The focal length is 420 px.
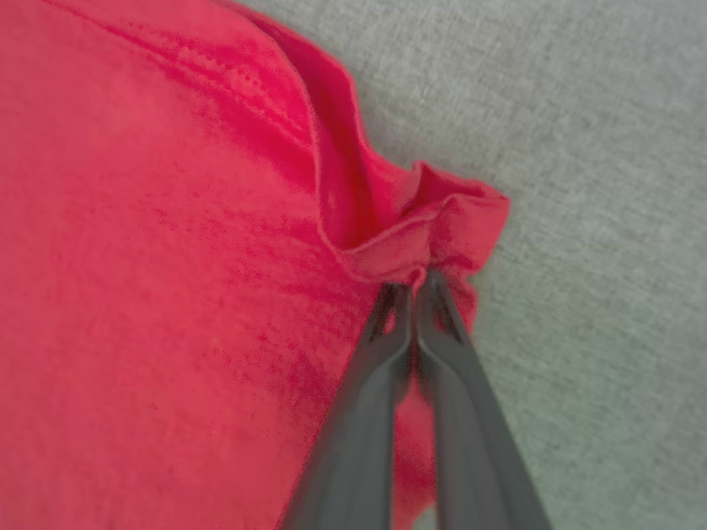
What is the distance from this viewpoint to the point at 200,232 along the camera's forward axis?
0.108 metres

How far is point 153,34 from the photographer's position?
106 mm

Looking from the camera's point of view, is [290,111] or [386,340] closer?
[386,340]

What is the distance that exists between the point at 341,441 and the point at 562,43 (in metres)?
0.108

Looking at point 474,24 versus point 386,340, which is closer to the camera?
point 386,340

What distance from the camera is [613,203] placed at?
98 mm

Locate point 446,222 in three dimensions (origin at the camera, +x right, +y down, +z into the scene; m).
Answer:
(0.023, -0.011, 0.099)

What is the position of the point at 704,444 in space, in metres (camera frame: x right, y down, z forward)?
(0.095, 0.049, 0.099)

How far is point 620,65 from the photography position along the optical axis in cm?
9.8

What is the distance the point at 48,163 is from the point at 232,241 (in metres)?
0.050

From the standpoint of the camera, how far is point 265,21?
10.2 cm

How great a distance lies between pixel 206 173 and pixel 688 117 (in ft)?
0.416

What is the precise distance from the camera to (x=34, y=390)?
0.372ft

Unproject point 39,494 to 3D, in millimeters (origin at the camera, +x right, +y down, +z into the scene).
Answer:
(-81, 59, 114)

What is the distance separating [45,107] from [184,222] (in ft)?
0.148

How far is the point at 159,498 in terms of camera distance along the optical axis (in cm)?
11.1

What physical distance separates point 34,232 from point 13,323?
0.024 metres

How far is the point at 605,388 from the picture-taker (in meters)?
0.100

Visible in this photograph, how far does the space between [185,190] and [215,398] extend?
0.173 feet

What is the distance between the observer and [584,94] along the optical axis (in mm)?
99
